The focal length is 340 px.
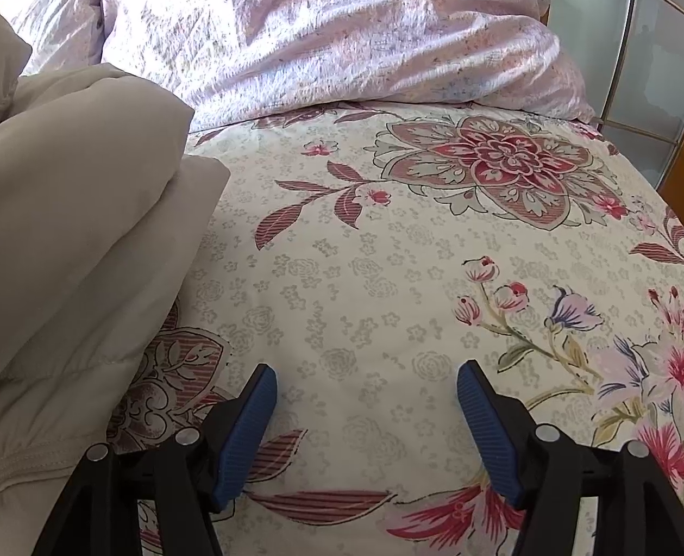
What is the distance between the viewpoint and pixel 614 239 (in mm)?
160

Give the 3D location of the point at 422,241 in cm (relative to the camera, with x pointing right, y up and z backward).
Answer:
(4.1, 1.9, -16.6)

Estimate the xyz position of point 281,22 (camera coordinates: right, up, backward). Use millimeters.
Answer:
(-59, 230, -234)

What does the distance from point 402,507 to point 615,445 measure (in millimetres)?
91

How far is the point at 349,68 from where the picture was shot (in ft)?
0.821

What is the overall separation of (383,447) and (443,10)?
32.1 centimetres

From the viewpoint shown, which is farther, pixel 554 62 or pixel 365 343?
pixel 554 62

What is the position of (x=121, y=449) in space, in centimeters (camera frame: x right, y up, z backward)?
(-9.5, -7.1, -10.5)

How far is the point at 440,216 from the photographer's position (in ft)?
0.585

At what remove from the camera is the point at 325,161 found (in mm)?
221

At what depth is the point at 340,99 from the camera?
26.8 cm

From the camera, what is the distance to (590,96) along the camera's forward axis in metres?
0.652

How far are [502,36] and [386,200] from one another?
0.726 feet

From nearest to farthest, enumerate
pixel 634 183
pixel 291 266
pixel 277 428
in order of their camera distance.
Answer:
1. pixel 277 428
2. pixel 291 266
3. pixel 634 183

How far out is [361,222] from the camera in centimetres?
17.8

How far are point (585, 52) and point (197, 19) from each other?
917 mm

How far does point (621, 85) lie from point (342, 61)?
958 mm

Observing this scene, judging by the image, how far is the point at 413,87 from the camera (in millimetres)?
255

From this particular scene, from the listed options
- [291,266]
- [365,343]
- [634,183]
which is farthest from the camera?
[634,183]

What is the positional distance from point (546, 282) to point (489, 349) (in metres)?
0.053

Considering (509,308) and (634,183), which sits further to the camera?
(634,183)

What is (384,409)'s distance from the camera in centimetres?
11.4
